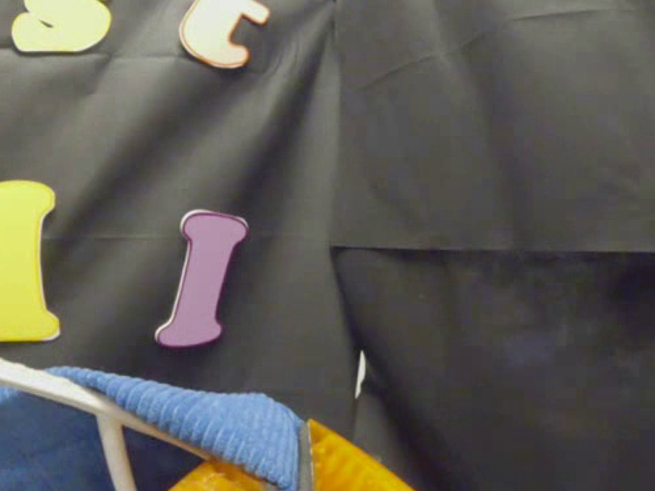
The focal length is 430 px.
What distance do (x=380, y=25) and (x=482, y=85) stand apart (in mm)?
270

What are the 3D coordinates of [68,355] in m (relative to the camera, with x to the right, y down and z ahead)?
(-0.405, 0.189, 0.571)

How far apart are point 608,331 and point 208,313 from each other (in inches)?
22.73

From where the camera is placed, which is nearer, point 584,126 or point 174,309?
point 584,126

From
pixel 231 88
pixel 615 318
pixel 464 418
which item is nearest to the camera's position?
pixel 615 318

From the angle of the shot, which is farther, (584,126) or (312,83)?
(312,83)

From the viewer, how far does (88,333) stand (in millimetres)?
587

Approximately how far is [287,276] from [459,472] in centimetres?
44.1

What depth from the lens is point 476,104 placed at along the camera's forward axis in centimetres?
50.8

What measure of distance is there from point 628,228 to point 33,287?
0.777 meters

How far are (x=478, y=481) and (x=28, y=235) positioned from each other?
0.780 metres

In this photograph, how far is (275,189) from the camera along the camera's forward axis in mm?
706

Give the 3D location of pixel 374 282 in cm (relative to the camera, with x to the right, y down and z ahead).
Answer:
(7.0, 6.0, 63.8)

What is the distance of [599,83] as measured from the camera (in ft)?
1.212

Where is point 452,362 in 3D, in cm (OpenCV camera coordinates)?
(16.8, 16.7, 53.2)

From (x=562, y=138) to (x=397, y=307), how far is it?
0.342 m

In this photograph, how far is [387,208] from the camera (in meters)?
0.619

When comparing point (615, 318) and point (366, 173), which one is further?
point (366, 173)

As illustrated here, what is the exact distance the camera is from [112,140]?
579 millimetres

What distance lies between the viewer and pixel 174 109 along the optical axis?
62.0cm

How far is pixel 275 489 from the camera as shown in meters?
0.094

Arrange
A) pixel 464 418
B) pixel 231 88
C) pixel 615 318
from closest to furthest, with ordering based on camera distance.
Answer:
1. pixel 615 318
2. pixel 464 418
3. pixel 231 88

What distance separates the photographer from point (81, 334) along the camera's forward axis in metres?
0.583
